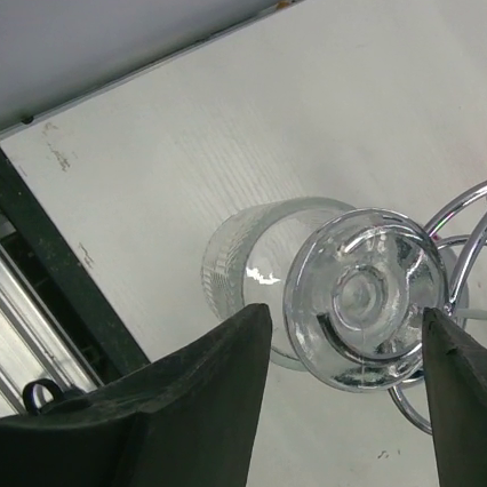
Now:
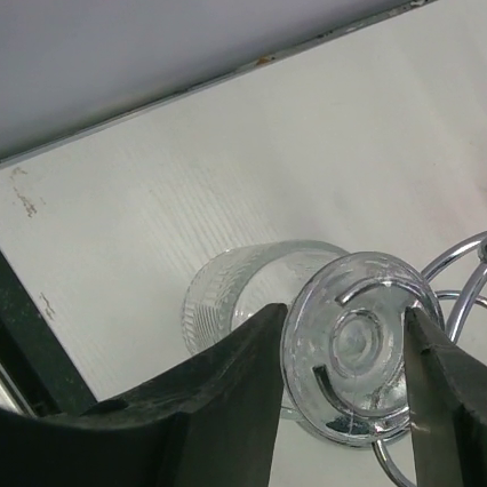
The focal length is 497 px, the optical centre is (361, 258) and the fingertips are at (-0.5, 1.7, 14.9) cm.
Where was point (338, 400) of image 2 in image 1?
[346, 347]
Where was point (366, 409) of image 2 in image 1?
[377, 354]
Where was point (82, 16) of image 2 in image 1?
out of view
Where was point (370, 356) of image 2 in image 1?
[376, 308]
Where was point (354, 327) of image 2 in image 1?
[357, 283]
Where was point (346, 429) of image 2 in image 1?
[358, 378]
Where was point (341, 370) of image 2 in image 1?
[346, 324]
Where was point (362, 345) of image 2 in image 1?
[367, 299]
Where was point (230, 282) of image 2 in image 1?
[239, 243]
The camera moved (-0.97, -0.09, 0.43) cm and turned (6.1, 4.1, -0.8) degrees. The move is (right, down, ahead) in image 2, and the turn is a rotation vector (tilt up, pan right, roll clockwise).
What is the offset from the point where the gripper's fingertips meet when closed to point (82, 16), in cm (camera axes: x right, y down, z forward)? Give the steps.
Same point in image 1: out of view, so can't triangulate
Depth ≈ 25.6 cm
Right of the camera ≈ -14.6 cm
Down from the camera ≈ -12.7 cm
Offset = (right, down, depth) - fingertips = (-14.6, -12.7, 25.6) - (-0.5, 1.7, 14.9) = (-14.1, -14.4, 10.7) cm
Between the fingers? no
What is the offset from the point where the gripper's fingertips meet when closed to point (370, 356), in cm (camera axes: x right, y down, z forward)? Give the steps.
Same point in image 1: (376, 308)
Lens distortion: small
Corrected for the turn = (376, 308) rotated by (-6.1, -4.1, 0.8) degrees = (339, 362)
Shift in x = 339 - 370 = -31 px
Pixels from centre = 339 - 361 = -22 px
Depth = (focal length * move right - pixels from centre * move ahead) / shift = (497 * (-0.97) - (-22) * 0.43) / (-31) = (-482.09 - (-9.46)) / (-31) = -472.63 / (-31) = 15.2 cm
Right of the camera = (x - centre x) * depth / focal length = (370 - 361) * 15.2 / 497 = 0.3 cm
Down from the camera = (y - centre y) * depth / focal length = (356 - 258) * 15.2 / 497 = 3.0 cm
Offset = (right, down, depth) - fingertips = (0.3, 3.0, 15.2) - (-0.5, 1.7, 14.9) = (0.8, 1.3, 0.3) cm
Between the fingers? maybe
